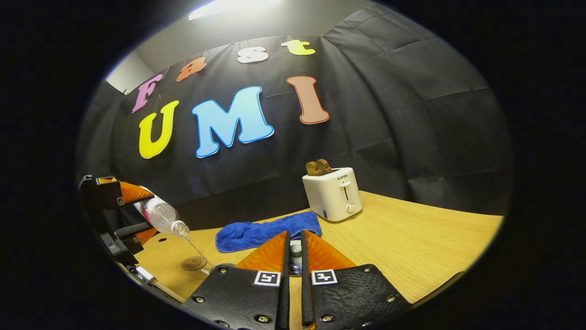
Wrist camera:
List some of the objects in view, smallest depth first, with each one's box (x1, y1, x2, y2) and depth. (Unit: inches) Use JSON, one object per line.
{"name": "white toaster", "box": [302, 167, 362, 222], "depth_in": 16.1}
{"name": "blue cloth", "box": [215, 211, 321, 253], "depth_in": 16.4}
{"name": "blue letter M", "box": [192, 86, 274, 158], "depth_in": 25.3}

